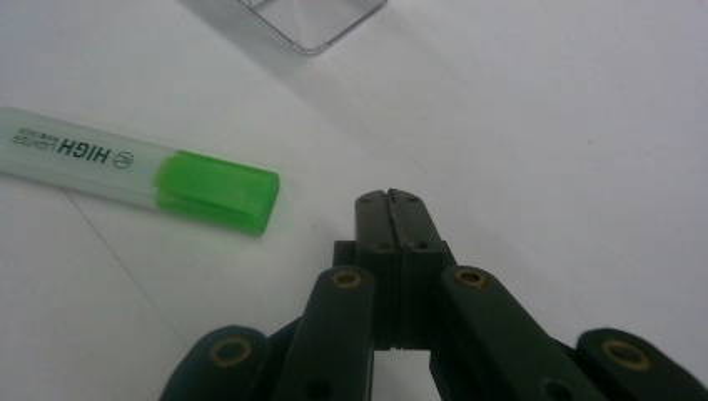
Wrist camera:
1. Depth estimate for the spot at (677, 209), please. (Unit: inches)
Estimated at 6.0 in.
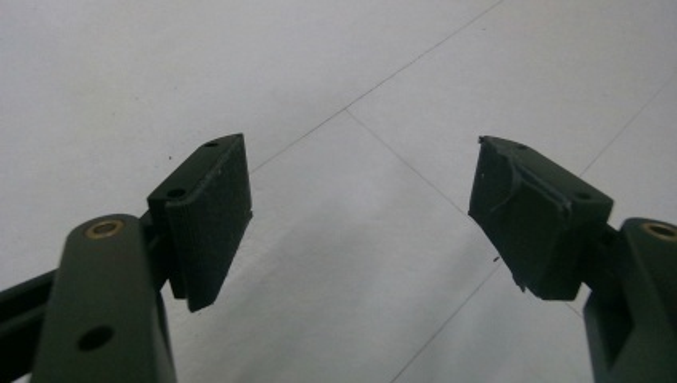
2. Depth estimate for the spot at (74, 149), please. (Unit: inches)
Estimated at 5.9 in.
